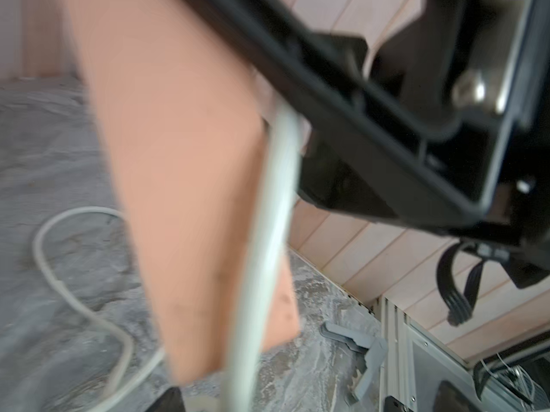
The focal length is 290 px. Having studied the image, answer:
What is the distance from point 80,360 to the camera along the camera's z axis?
11.63 inches

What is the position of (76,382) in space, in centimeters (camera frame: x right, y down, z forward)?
(-18.3, 15.5, 28.3)

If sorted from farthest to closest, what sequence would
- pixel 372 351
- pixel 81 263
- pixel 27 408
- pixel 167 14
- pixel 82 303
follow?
1. pixel 372 351
2. pixel 81 263
3. pixel 82 303
4. pixel 27 408
5. pixel 167 14

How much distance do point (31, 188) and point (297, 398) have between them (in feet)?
1.353

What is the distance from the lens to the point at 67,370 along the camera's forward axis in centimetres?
28.5

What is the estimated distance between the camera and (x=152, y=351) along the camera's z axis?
0.329 meters

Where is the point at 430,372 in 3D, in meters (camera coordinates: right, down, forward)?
(0.321, 0.321, 0.539)

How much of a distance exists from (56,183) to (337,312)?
458 millimetres

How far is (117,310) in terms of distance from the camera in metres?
0.342

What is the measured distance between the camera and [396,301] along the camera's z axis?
0.614m

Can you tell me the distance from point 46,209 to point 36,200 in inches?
0.61

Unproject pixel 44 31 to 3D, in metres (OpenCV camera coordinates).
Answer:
(-0.327, -0.234, 0.484)

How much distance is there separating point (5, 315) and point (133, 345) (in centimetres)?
11.1

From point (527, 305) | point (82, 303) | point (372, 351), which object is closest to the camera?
point (82, 303)

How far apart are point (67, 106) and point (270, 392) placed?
0.506 meters

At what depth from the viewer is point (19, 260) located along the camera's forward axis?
1.080ft

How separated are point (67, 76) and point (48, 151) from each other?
0.183 meters

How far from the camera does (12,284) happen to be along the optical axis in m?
0.312

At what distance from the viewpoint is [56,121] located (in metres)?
0.476

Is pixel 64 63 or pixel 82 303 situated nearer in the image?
pixel 82 303

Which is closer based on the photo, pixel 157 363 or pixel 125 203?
pixel 125 203

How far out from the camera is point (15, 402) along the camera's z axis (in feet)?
0.841

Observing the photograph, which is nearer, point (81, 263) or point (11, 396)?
point (11, 396)
